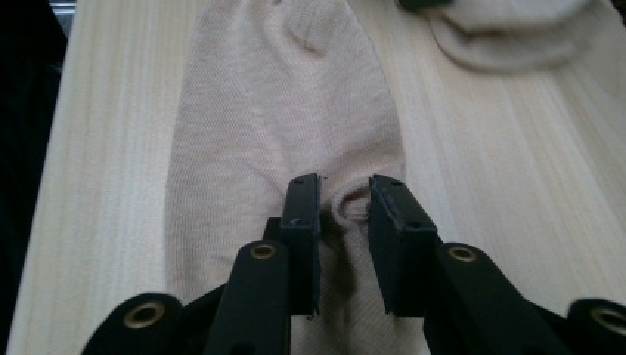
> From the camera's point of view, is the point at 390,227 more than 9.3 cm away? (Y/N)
N.
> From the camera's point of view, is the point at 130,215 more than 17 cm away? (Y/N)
N.
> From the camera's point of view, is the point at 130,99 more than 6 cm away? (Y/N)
Y.
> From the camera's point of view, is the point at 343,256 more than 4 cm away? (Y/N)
Y.
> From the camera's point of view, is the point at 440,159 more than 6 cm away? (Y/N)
Y.
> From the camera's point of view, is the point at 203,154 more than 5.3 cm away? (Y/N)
Y.
